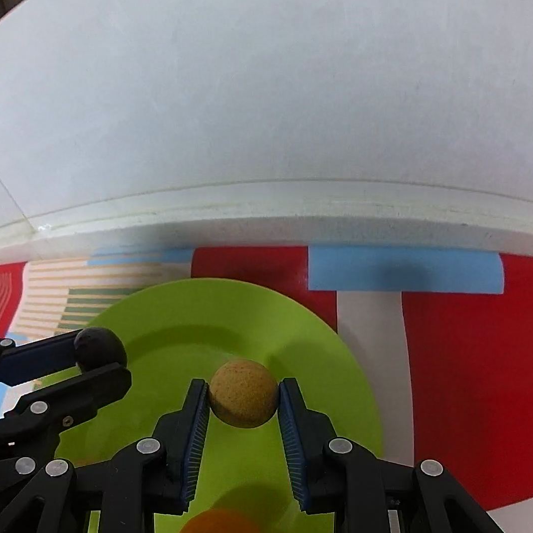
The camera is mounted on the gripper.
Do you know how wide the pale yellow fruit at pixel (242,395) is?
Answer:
Probably around 2.5 centimeters.
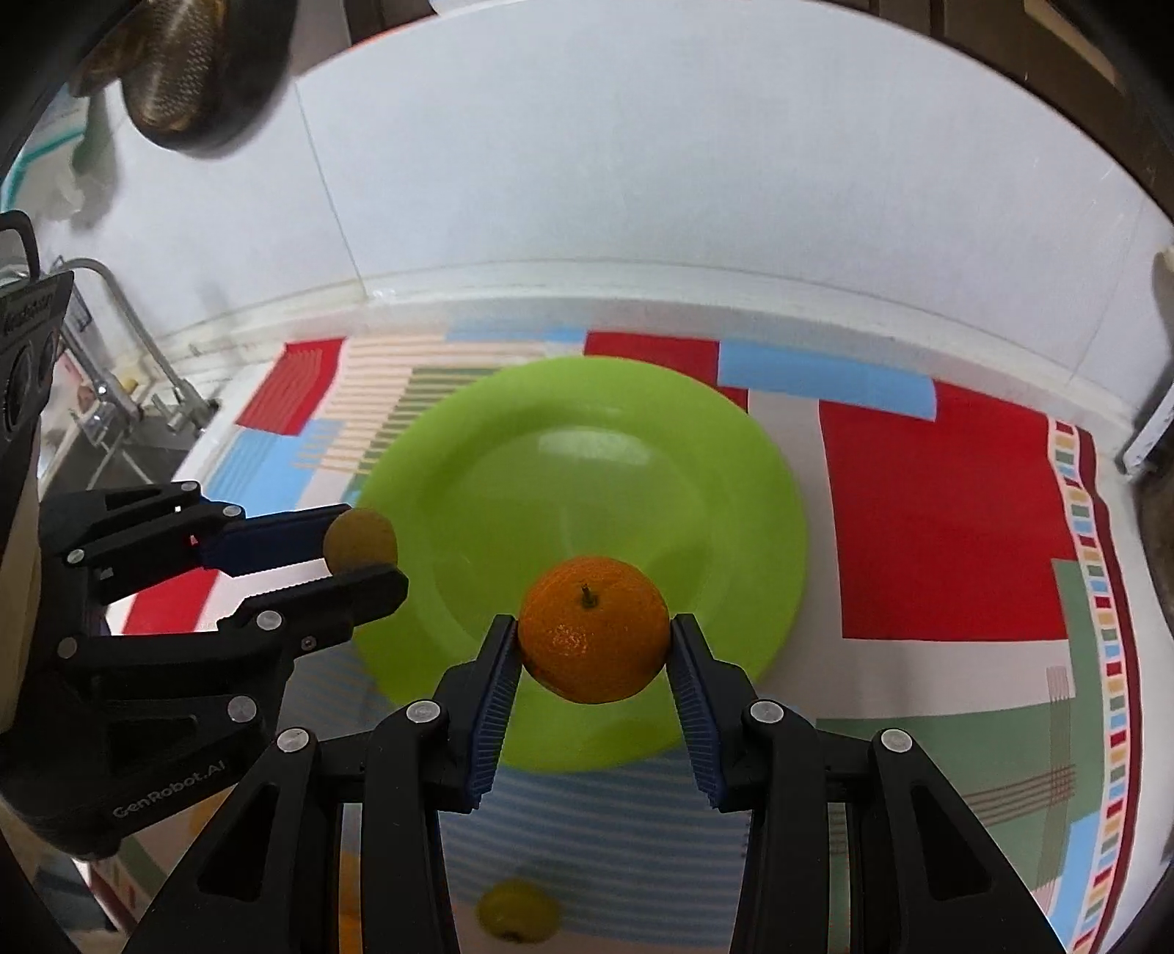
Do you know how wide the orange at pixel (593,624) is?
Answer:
Probably around 3.6 centimeters.
